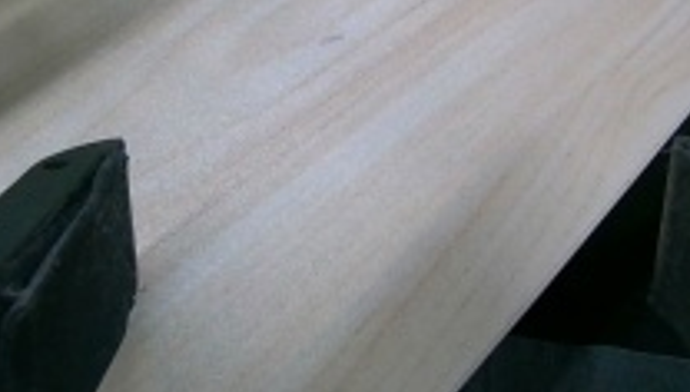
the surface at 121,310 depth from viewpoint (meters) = 0.10
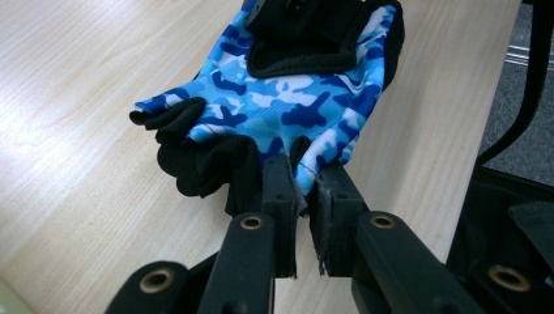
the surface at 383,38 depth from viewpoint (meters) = 0.10
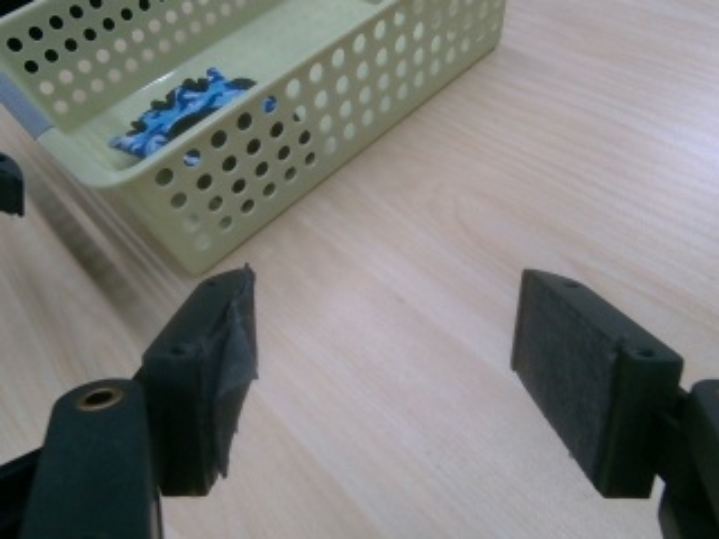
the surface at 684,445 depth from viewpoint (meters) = 0.07
